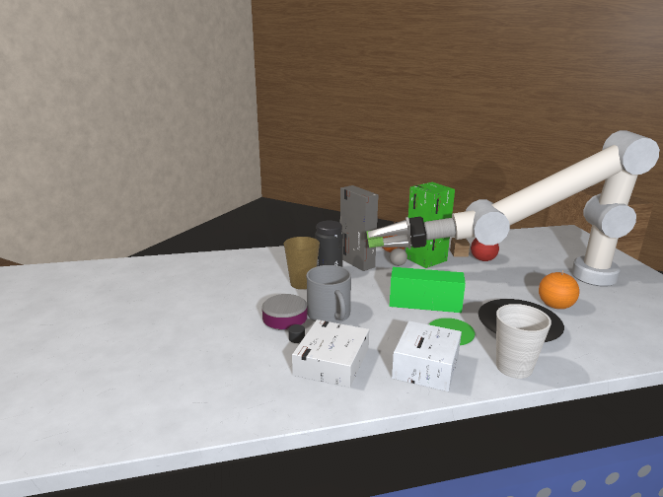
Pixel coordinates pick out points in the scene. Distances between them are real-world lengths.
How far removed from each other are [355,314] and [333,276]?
87 mm

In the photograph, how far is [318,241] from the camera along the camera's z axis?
106.7 cm

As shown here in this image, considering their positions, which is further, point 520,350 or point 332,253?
point 332,253

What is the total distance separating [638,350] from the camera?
0.86m

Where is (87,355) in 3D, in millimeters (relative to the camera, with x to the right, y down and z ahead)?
(-409, 180, 859)

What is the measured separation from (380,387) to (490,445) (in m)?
1.22

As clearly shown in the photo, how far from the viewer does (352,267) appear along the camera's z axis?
1169mm

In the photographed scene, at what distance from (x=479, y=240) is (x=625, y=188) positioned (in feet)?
1.07

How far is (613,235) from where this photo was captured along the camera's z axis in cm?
103.6

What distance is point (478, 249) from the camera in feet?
3.86

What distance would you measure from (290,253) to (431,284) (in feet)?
0.97

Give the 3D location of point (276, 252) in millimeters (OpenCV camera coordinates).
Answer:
(-136, 11, 1246)

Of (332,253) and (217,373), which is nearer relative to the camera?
(217,373)

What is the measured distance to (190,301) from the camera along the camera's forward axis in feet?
3.36

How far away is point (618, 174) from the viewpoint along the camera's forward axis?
39.56 inches

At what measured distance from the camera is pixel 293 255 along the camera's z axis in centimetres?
103.2

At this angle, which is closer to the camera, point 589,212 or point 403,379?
point 403,379
